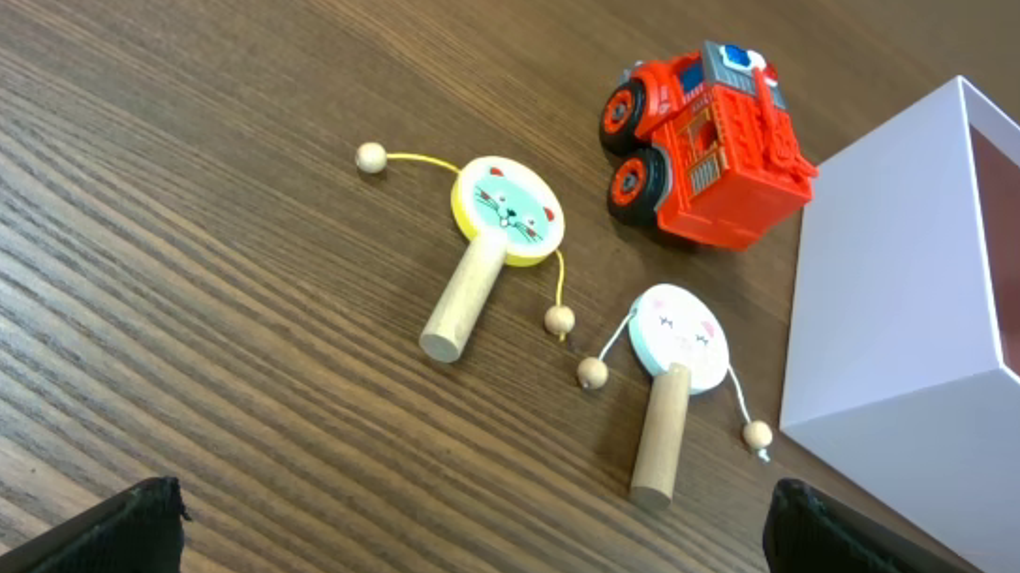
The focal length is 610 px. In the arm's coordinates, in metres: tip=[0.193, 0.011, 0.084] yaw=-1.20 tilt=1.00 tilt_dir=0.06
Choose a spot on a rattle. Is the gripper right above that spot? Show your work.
Rattle: at (679, 342)
Where the gripper would land: (324, 550)
Offset right in the picture ~ 0.139 m
Offset up in the picture ~ 0.087 m
Picture right, in the arm's axes = (cos(yaw), sin(yaw)) = (cos(-1.20), sin(-1.20)) = (0.362, -0.932)
Picture up, in the arm's axes = (-sin(yaw), cos(yaw)) = (0.932, 0.362)
Move = offset right * picture right + offset up * picture up = 0.139 * (0.362, -0.932) + 0.087 * (0.932, 0.362) = (0.131, -0.098) m
Target = tip + move = (0.193, 0.011) + (0.131, -0.098) = (0.324, -0.087) m
Distance to move = sqrt(0.131**2 + (-0.098)**2) = 0.164 m
Lined up (within 0.02 m)? 0.164 >= 0.02, so no
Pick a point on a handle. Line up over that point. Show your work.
Handle: at (463, 299)
Where the gripper would land: (324, 550)
Offset right in the picture ~ 0.035 m
Offset up in the picture ~ 0.082 m
Picture right, in the arm's axes = (cos(yaw), sin(yaw)) = (cos(-1.20), sin(-1.20)) = (0.362, -0.932)
Picture up, in the arm's axes = (-sin(yaw), cos(yaw)) = (0.932, 0.362)
Move = offset right * picture right + offset up * picture up = 0.035 * (0.362, -0.932) + 0.082 * (0.932, 0.362) = (0.089, -0.003) m
Target = tip + move = (0.193, 0.011) + (0.089, -0.003) = (0.282, 0.008) m
Distance to move = sqrt(0.089**2 + (-0.003)**2) = 0.089 m
Lined up before moving (within 0.02 m)? 0.089 >= 0.02, so no
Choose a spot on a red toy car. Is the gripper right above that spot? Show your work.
Red toy car: at (712, 173)
Where the gripper would land: (324, 550)
Offset right in the picture ~ 0.125 m
Offset up in the picture ~ 0.139 m
Picture right, in the arm's axes = (cos(yaw), sin(yaw)) = (cos(-1.20), sin(-1.20)) = (0.362, -0.932)
Picture up, in the arm's axes = (-sin(yaw), cos(yaw)) = (0.932, 0.362)
Move = offset right * picture right + offset up * picture up = 0.125 * (0.362, -0.932) + 0.139 * (0.932, 0.362) = (0.175, -0.066) m
Target = tip + move = (0.193, 0.011) + (0.175, -0.066) = (0.368, -0.055) m
Distance to move = sqrt(0.175**2 + (-0.066)**2) = 0.187 m
Lined up (within 0.02 m)? 0.187 >= 0.02, so no
